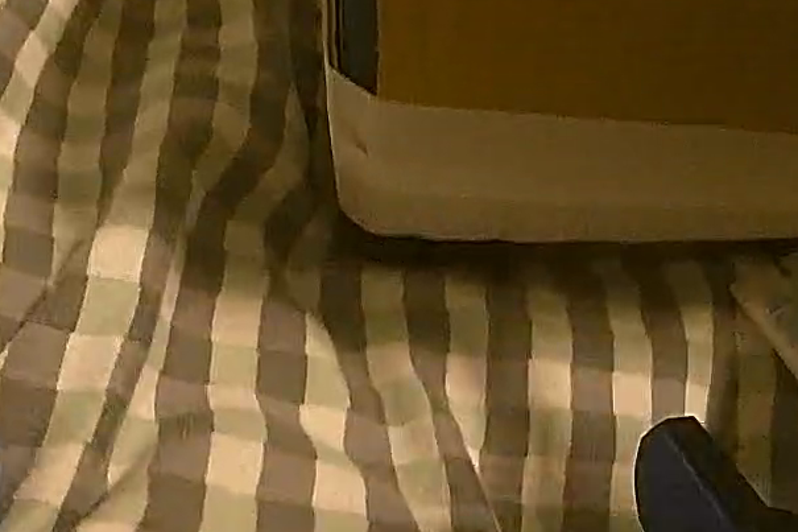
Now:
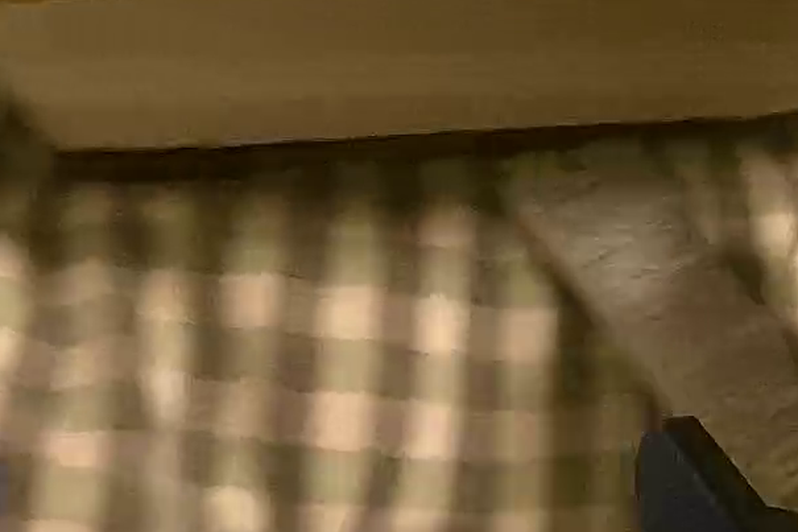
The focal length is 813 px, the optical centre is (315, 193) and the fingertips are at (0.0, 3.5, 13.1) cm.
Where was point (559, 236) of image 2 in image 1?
[783, 333]
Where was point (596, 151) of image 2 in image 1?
out of view
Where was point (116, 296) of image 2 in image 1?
[423, 378]
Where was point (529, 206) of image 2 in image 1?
[758, 306]
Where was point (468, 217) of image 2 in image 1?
[710, 315]
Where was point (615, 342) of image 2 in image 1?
out of view
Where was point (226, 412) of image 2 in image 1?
[519, 484]
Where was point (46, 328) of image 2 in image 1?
[367, 406]
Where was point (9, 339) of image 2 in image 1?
[331, 417]
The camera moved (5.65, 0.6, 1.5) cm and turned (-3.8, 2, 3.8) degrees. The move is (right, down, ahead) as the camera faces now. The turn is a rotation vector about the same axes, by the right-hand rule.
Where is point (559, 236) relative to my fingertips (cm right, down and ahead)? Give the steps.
Same point in image 1: (783, 333)
Lens distortion: too large to triangulate
Depth by eye ≈ 15.9 cm
Right of the camera = (x − centre x) × depth / focal length = (559 − 315) × 15.9 / 813 = 4.8 cm
Down from the camera = (y − centre y) × depth / focal length = (236 − 193) × 15.9 / 813 = 0.8 cm
From the fingertips = (right, down, depth) − fingertips = (4.8, 0.8, 15.9) − (0.0, 3.5, 13.1) = (4.8, -2.7, 2.8) cm
Between the fingers? no
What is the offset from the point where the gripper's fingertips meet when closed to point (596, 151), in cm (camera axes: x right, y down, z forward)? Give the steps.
Same point in image 1: out of view, so can't triangulate
Depth by eye ≈ 16.6 cm
Right of the camera ≈ 6.0 cm
Down from the camera ≈ -0.9 cm
From the fingertips = (right, down, depth) − fingertips = (6.0, -0.9, 16.6) − (0.0, 3.5, 13.1) = (6.0, -4.4, 3.5) cm
Between the fingers? no
